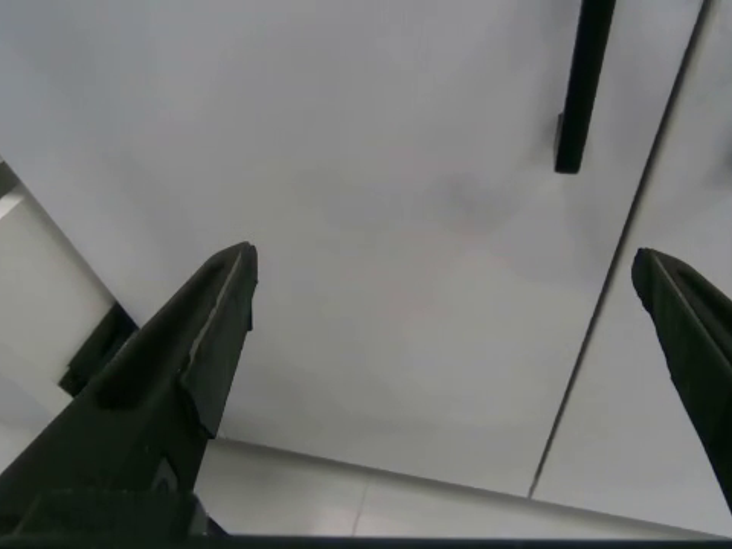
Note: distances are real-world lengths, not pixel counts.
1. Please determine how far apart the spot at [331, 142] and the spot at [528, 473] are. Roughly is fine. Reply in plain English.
Roughly 16 inches.
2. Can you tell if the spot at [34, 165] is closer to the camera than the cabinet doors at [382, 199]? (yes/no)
no
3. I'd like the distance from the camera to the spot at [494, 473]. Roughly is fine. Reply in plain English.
20 inches.
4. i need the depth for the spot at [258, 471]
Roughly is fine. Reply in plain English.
The camera is 26 inches from the spot at [258, 471].
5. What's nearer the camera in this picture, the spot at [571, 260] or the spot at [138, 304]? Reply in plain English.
The spot at [571, 260].
